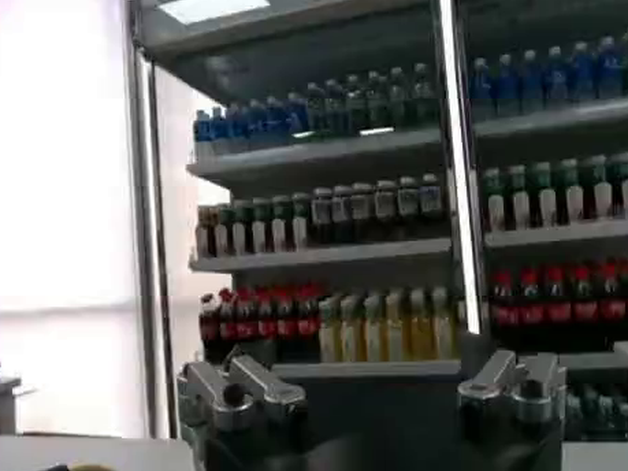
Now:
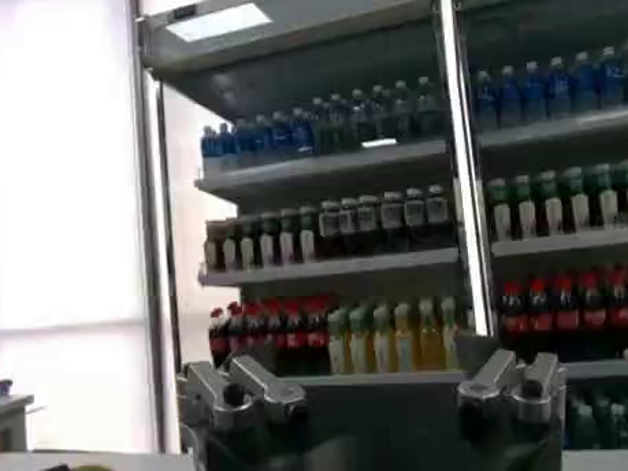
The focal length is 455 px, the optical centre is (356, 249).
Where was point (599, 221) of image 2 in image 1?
[593, 213]
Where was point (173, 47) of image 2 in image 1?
[165, 27]
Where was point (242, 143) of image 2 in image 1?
[236, 127]
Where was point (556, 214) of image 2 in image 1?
[550, 205]
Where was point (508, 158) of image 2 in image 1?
[504, 147]
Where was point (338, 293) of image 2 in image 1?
[330, 281]
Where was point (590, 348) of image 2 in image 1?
[580, 340]
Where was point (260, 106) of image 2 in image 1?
[255, 90]
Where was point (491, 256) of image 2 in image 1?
[484, 247]
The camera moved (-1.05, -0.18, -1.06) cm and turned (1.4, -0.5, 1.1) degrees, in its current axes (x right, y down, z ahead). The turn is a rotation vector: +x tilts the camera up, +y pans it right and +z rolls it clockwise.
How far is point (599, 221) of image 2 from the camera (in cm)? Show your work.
In image 1: (593, 213)
Lens distortion: small
Corrected for the turn = (593, 213) rotated by (-1.4, 0.5, -1.1) degrees = (597, 219)
Disparity in x = 597 − 599 = -2 px, too small to triangulate
Depth by eye ≈ 131.7 cm
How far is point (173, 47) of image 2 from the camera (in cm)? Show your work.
In image 1: (165, 27)
Lens distortion: small
Corrected for the turn = (165, 27) rotated by (-1.4, 0.5, -1.1) degrees = (168, 45)
Disparity in x = 168 − 173 = -5 px, too small to triangulate
Depth by eye ≈ 148.5 cm
